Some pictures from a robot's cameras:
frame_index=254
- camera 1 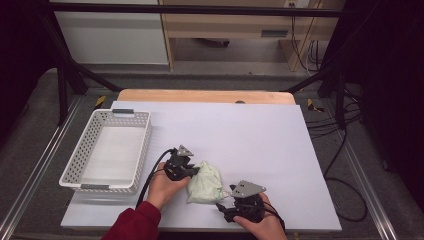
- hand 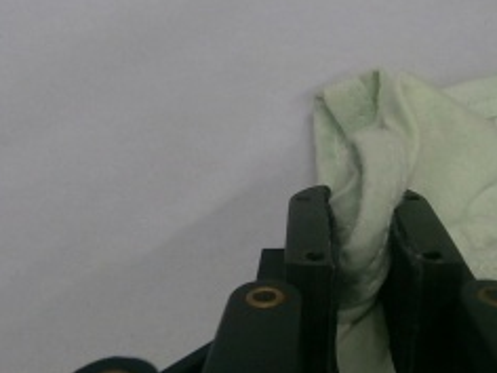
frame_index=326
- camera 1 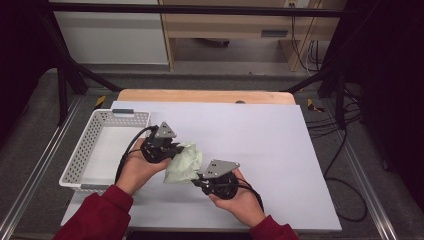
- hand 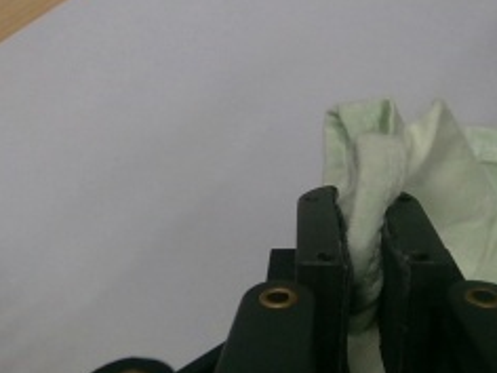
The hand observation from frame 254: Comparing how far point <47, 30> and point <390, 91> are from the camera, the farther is point <47, 30>.
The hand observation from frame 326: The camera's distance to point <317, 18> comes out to 12.0 inches.
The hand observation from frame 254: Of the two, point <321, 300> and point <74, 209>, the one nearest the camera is point <321, 300>.
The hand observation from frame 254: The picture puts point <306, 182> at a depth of 4.7 inches.
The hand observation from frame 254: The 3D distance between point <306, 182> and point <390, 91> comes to 1.3 inches.
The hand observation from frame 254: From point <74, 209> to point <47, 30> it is 2.2 inches.
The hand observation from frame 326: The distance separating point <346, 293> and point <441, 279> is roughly 0.6 inches.
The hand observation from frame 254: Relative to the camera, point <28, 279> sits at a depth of 4.3 inches.
